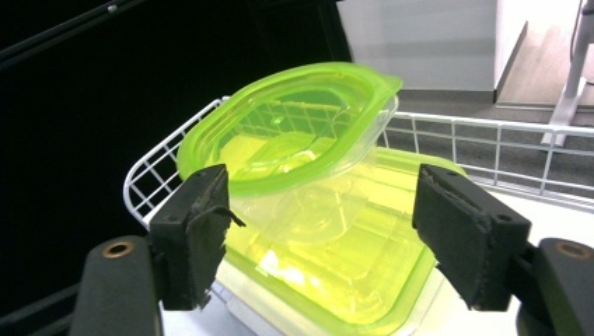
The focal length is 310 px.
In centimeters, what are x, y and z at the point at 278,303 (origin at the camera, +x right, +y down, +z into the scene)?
(-1.2, 8.6, 19.3)

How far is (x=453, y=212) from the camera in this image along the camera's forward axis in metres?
0.081

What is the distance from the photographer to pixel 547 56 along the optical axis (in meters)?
1.565

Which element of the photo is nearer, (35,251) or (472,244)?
(472,244)

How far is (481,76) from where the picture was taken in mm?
1480

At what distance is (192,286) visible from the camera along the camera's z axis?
7.3 centimetres

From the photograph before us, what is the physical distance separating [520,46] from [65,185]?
88.83 inches

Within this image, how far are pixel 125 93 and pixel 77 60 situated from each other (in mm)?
156

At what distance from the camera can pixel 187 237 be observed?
7.0 centimetres

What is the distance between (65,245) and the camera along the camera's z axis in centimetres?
101.5

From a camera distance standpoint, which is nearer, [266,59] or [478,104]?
[266,59]

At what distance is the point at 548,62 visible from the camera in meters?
1.529

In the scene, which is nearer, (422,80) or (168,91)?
(168,91)

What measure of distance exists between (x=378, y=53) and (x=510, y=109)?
70.9cm

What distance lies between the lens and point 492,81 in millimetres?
1465

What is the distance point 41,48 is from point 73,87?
0.122 metres

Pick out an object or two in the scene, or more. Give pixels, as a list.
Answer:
- white wire basket [491,126]
- larger green-lidded box [350,258]
- lime-green lid [294,132]

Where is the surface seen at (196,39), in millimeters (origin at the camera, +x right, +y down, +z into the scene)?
(-374, -480, 1140)
